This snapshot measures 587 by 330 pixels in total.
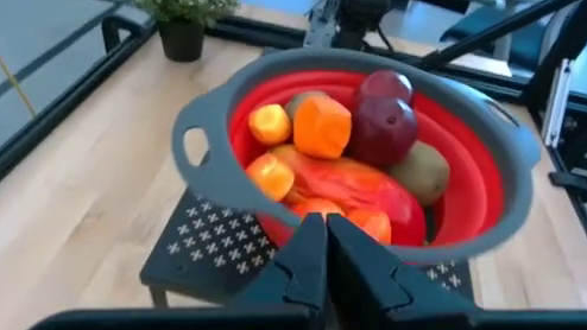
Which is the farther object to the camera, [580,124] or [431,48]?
[431,48]

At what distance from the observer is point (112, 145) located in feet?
1.63

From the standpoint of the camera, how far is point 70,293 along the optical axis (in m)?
0.35

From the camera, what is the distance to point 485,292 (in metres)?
0.42

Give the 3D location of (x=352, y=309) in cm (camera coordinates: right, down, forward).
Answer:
(1.2, 2.9, 7.8)

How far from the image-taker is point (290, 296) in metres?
0.06

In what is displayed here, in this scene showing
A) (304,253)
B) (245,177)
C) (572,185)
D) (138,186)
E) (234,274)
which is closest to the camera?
(304,253)

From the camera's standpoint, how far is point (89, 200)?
43.0 centimetres

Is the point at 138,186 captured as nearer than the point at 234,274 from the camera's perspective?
No

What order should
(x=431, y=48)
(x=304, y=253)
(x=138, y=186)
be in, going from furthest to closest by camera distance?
(x=431, y=48)
(x=138, y=186)
(x=304, y=253)

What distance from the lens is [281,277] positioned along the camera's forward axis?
0.224 feet

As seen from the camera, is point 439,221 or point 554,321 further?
point 439,221

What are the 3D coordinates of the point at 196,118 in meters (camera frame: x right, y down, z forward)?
(-0.057, -0.028, 0.225)

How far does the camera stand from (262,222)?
0.844 feet

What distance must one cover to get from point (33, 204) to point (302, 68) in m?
0.33

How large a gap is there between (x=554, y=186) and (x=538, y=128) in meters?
0.15

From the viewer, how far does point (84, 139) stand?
495 mm

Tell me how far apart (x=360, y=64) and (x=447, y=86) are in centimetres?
6.9

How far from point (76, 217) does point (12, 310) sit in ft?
0.35

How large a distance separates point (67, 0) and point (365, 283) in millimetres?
3189

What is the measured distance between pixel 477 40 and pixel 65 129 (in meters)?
0.66

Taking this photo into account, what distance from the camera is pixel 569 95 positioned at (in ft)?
2.43

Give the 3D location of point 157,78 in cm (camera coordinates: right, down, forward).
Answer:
(-22.0, -13.9, 61.5)
